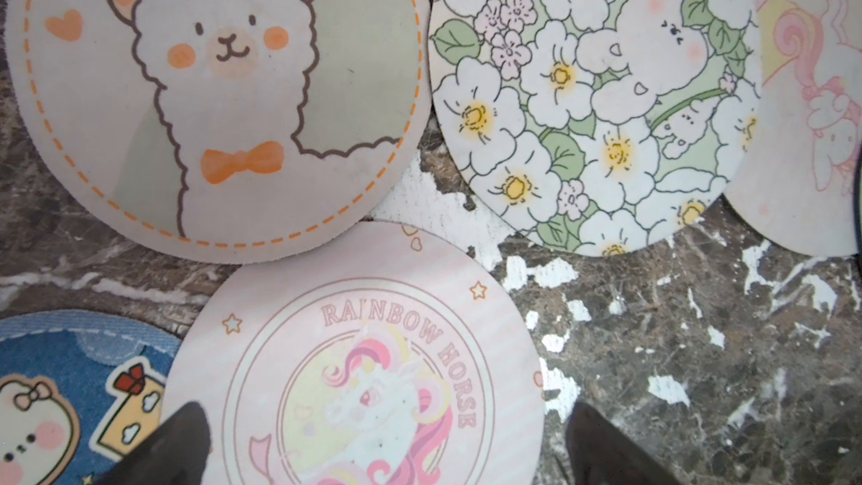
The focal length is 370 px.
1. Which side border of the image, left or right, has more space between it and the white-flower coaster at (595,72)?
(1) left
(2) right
1
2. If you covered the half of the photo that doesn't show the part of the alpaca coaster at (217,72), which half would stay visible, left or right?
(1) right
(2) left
2
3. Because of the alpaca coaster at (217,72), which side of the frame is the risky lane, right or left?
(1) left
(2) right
1
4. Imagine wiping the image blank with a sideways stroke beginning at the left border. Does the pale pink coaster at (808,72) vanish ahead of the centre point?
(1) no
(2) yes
1
